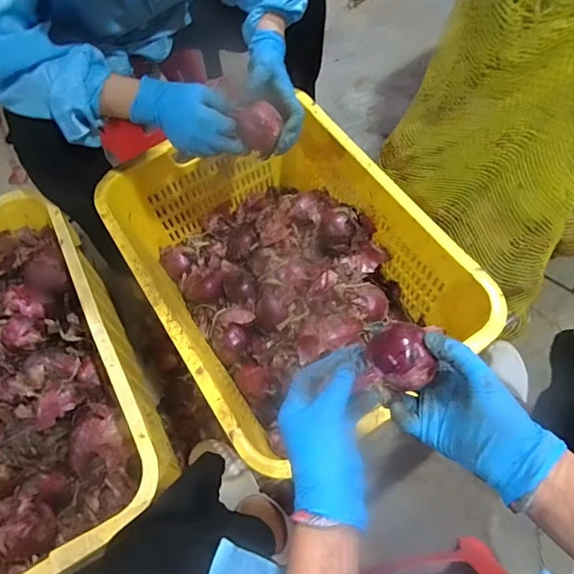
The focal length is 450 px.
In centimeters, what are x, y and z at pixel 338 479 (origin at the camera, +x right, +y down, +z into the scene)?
(4.0, 14.9, 35.3)

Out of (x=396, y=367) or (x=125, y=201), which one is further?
(x=125, y=201)

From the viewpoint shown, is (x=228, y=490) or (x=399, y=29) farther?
(x=399, y=29)

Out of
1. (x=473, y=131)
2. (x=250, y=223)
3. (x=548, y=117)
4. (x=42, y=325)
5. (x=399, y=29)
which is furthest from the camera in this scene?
(x=399, y=29)

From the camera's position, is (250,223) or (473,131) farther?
(250,223)

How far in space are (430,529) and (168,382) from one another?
56.3cm

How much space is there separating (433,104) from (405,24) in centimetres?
80.1

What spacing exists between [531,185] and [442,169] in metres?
0.14

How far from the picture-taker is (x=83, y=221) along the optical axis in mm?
824

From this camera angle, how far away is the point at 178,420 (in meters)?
0.91

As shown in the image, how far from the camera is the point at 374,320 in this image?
840mm

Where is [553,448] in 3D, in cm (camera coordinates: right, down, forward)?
(20.9, 12.7, 35.8)

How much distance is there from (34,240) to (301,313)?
51.8 cm

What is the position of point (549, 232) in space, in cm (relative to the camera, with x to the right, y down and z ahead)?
(41.8, -8.7, 72.5)

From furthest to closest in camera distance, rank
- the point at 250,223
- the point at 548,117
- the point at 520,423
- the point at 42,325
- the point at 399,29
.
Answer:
the point at 399,29
the point at 250,223
the point at 42,325
the point at 548,117
the point at 520,423

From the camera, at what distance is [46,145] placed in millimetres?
674

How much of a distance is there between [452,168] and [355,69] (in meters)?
0.74

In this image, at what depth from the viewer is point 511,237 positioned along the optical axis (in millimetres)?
730

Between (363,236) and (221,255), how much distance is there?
32.3 cm

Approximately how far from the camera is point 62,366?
0.78 meters

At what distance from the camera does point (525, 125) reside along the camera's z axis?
2.107 feet

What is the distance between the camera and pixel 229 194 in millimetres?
987

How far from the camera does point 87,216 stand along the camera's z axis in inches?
32.12
